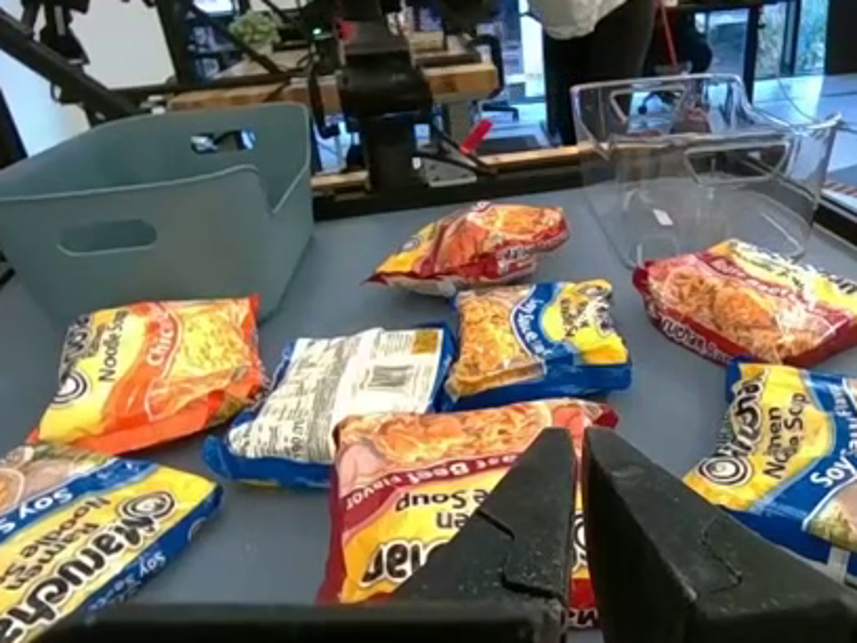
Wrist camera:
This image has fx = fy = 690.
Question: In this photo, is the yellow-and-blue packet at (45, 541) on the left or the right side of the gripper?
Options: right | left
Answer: left

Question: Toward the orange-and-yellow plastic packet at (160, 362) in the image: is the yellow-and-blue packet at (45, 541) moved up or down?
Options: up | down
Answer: up

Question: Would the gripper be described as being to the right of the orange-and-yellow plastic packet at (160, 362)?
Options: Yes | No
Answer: Yes

